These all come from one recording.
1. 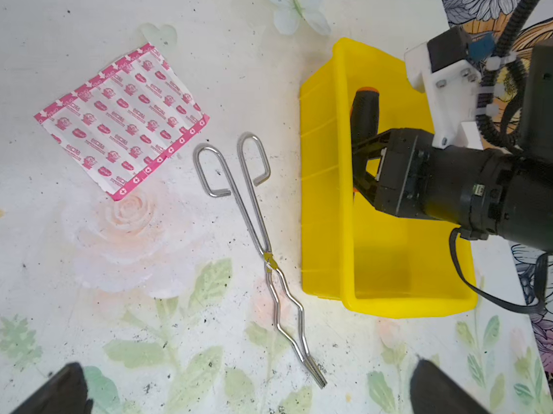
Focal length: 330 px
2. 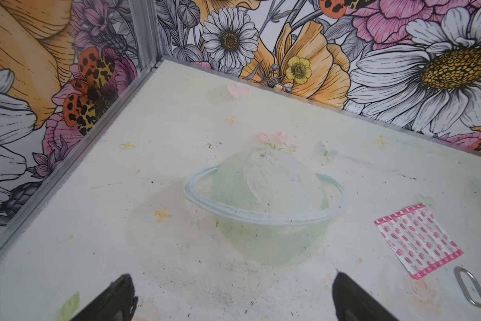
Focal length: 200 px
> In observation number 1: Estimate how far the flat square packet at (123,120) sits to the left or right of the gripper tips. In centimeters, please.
10.5 left
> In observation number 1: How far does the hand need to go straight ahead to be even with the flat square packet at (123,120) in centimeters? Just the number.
21.8
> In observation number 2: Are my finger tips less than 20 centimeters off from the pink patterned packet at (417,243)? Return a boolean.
false
